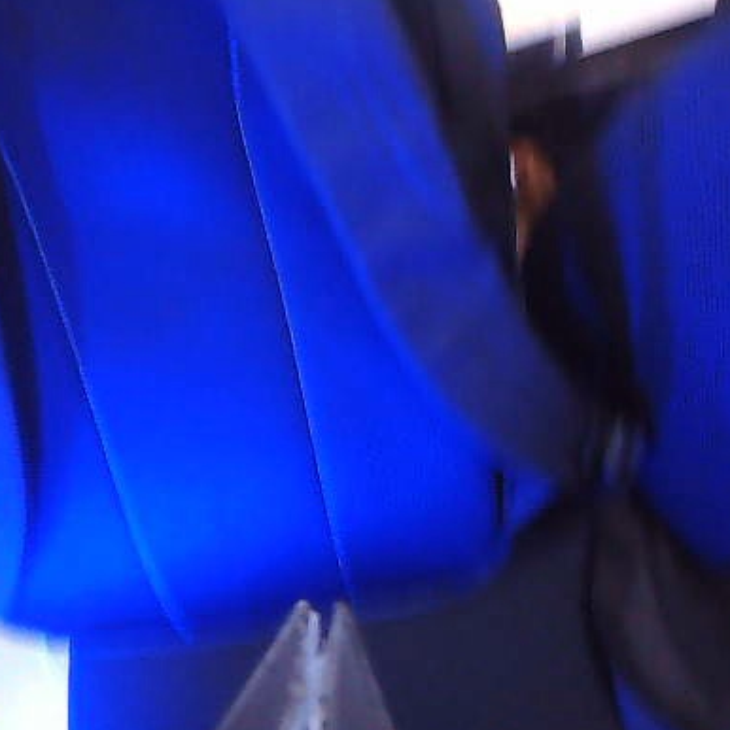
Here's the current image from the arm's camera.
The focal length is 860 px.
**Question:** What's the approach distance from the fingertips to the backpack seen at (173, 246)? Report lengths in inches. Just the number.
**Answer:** 10.3

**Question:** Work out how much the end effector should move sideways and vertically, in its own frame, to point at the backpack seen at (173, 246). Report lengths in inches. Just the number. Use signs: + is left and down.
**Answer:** 3.9, 4.0

